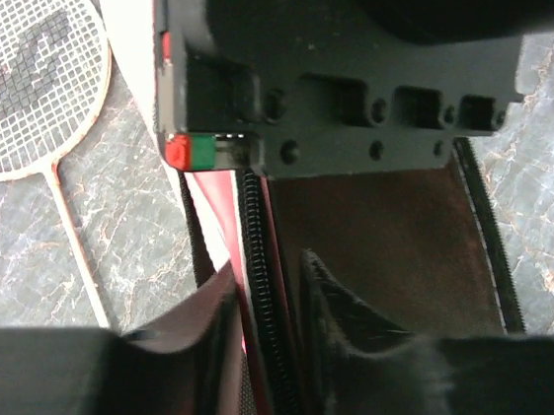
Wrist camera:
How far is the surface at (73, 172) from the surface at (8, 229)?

about 8.1cm

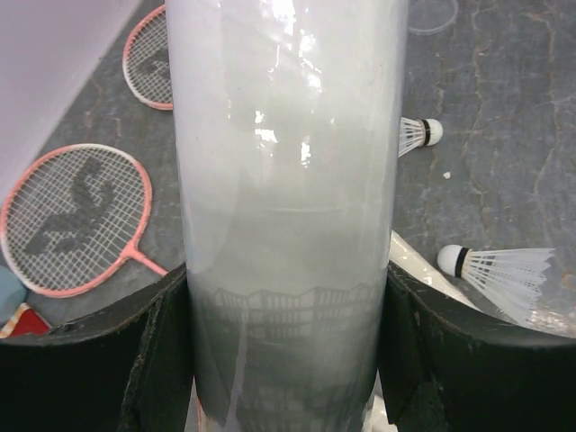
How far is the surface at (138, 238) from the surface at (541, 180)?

about 41.7cm

